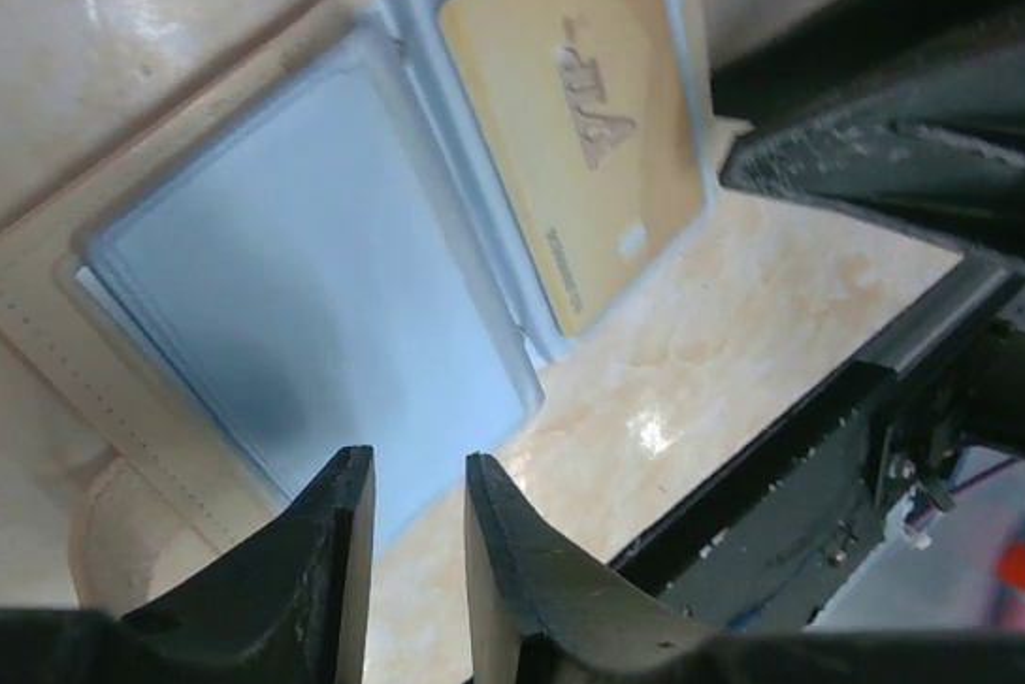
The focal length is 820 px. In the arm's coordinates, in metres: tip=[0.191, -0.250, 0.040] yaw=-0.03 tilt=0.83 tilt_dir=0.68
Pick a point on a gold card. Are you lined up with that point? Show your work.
Gold card: at (556, 21)
Going straight down, the gripper lands at: (352, 439)
Error right in the picture ≈ 0.048 m
Error up in the picture ≈ 0.077 m
Picture right, in the arm's axes = (cos(yaw), sin(yaw)) = (cos(-0.03), sin(-0.03)) = (1.000, -0.030)
Picture up, in the arm's axes = (-sin(yaw), cos(yaw)) = (0.030, 1.000)
Move = error right × picture right + error up × picture up = 0.048 × (1.000, -0.030) + 0.077 × (0.030, 1.000) = (0.050, 0.076) m
Goal = tip + move = (0.191, -0.250) + (0.050, 0.076) = (0.241, -0.174) m
Length of the move = √(0.050² + 0.076²) = 0.091 m
Lined up (within 0.02 m)? 0.091 ≥ 0.02, so no
